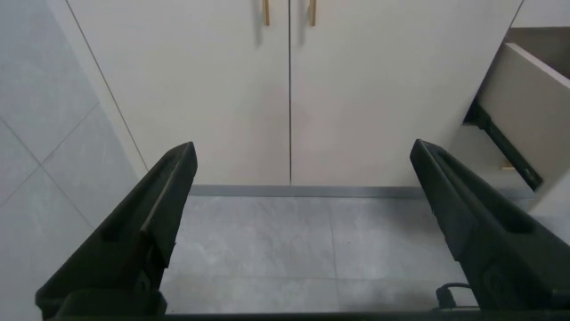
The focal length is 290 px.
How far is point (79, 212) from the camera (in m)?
0.631
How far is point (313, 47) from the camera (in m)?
0.596
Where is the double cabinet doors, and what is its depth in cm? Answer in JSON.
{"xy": [374, 89], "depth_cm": 66.3}
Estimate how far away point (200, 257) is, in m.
0.864
